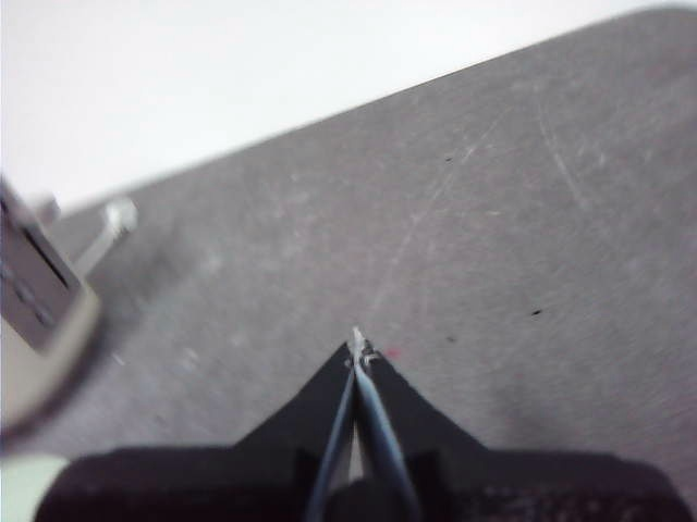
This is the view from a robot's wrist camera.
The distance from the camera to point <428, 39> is seventy-one centimetres.
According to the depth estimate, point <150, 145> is seventy-eight centimetres from the camera.
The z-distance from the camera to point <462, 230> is thirty-nine centimetres.
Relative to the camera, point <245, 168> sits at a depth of sixty-nine centimetres.
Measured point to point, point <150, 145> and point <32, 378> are fifty-one centimetres apart.
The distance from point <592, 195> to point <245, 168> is forty-seven centimetres.
